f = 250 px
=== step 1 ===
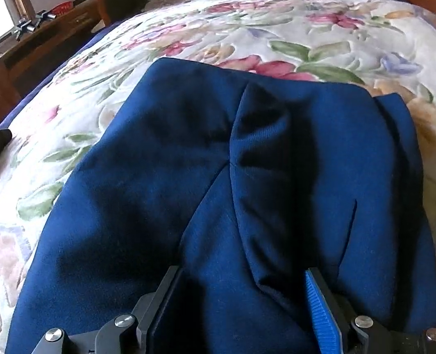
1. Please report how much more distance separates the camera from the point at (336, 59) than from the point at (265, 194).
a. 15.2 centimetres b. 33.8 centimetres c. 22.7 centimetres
c
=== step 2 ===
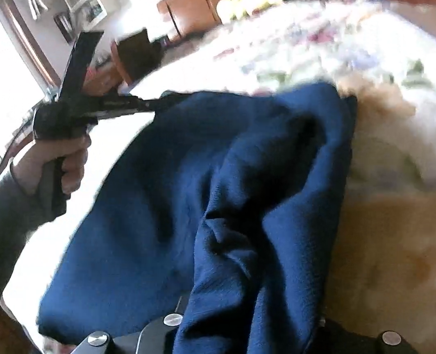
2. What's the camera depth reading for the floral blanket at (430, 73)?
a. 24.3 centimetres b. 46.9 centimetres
a
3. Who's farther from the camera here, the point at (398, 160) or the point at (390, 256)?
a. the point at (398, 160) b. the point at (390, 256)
a
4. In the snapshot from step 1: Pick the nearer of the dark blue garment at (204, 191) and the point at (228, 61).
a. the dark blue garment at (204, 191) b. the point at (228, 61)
a
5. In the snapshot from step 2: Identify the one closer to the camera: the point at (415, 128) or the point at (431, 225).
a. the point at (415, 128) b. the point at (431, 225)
b
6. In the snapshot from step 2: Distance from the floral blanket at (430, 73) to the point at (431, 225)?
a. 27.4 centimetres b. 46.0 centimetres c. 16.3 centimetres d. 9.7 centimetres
a
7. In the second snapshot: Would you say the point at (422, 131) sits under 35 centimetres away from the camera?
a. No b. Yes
b
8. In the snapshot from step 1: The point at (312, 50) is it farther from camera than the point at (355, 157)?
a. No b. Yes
b
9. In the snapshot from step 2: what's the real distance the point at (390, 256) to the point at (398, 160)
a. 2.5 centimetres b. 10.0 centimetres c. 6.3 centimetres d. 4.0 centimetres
b
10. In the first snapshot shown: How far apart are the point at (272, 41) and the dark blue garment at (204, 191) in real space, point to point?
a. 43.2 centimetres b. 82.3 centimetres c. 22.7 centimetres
a
